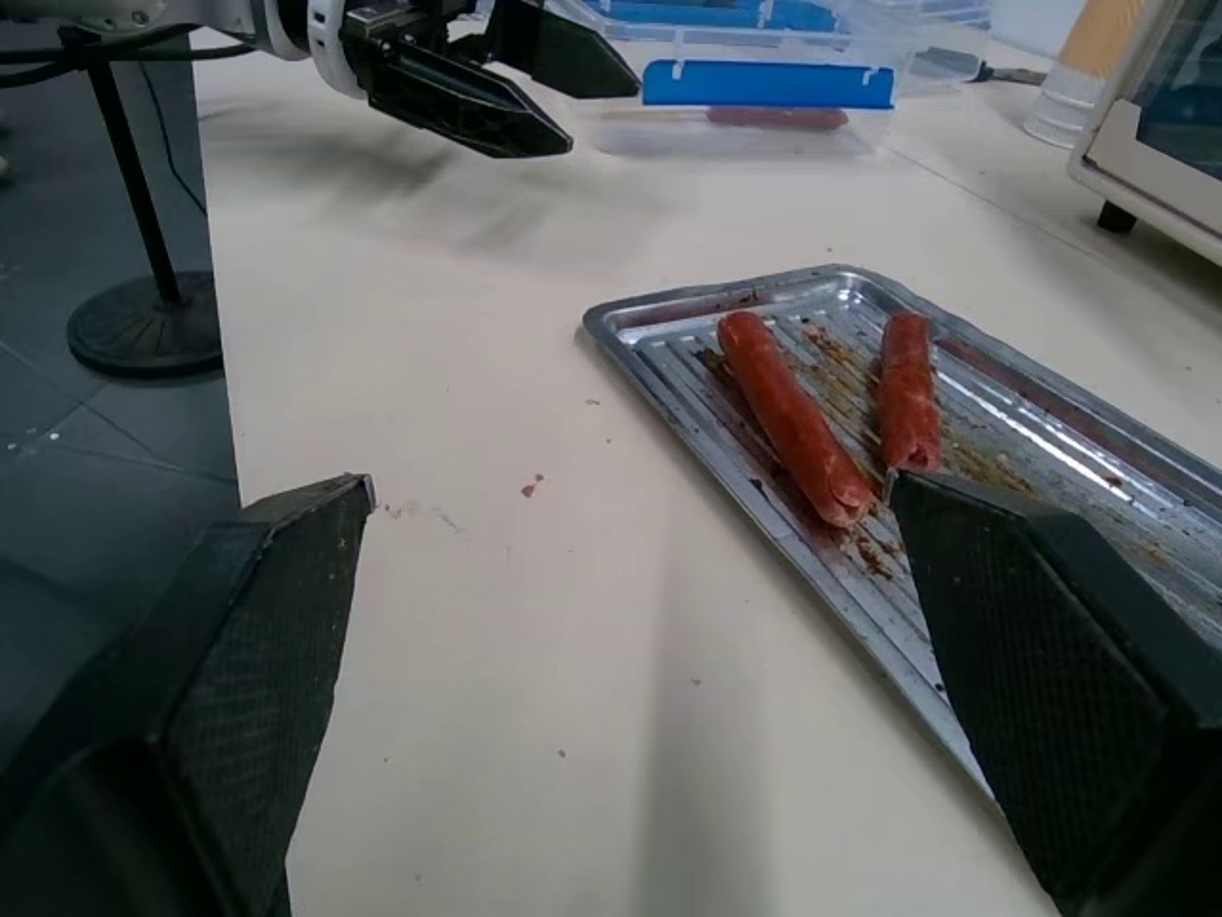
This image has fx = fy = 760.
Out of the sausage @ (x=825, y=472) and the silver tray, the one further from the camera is the silver tray.
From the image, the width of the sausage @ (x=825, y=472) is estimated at 0.7 inches.
